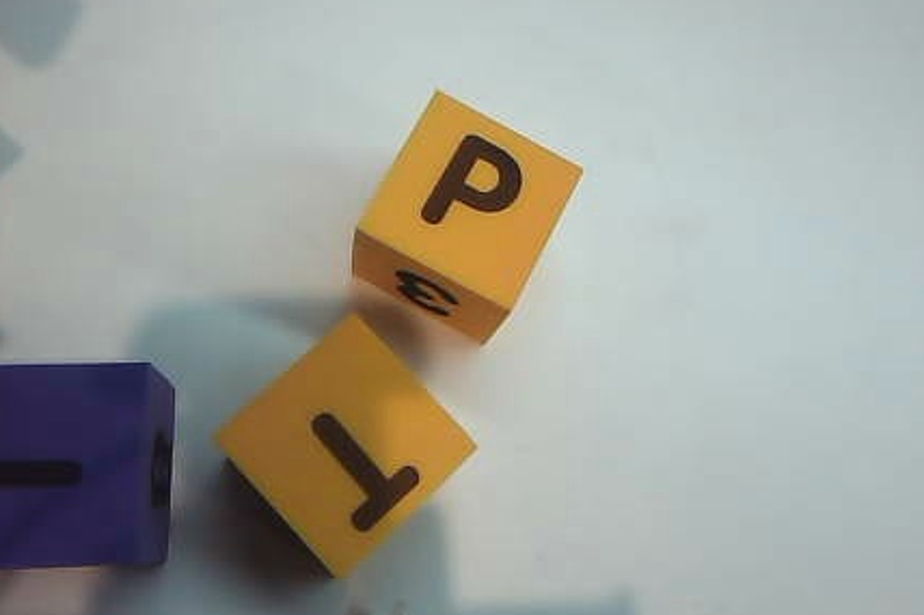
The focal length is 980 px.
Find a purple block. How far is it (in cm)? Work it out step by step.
Pixel: (52, 456)
Edge pixels: (44, 366), (47, 567)
Apparent span = √((47 - 44)² + (567 - 366)²) = 201 px
True span ≈ 4.9 cm
Depth = focal length × true span / apparent span = 980 × 4.9 / 201 = 23.9 cm
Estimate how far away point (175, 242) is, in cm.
31.6
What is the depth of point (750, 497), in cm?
32.2
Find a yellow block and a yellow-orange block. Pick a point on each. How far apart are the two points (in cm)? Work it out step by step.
Yellow block: at (344, 445), depth ≈ 25.8 cm
Yellow-orange block: at (454, 229), depth ≈ 27.9 cm
Offset in the image plane ≈ 6.4 cm
Depth offset = 27.9 - 25.8 = 2.1 cm
Distance = √(offset in the image plane² + depth offset²) = √(6.4² + 2.1²) = 6.7 cm
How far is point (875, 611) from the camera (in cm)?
31.8
